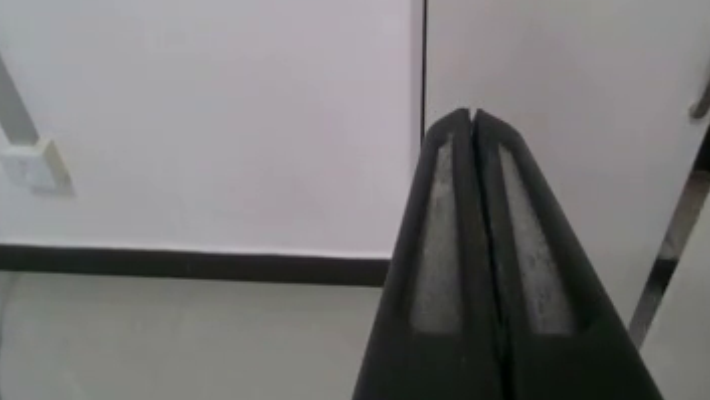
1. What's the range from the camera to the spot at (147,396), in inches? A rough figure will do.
48 in.
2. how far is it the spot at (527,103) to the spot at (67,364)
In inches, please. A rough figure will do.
41 in.
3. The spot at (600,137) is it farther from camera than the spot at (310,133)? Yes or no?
No.
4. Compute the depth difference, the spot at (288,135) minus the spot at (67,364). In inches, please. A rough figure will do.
-7 in.
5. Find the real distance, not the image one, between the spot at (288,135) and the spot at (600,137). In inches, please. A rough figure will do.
23 in.
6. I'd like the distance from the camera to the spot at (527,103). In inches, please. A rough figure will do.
24 in.
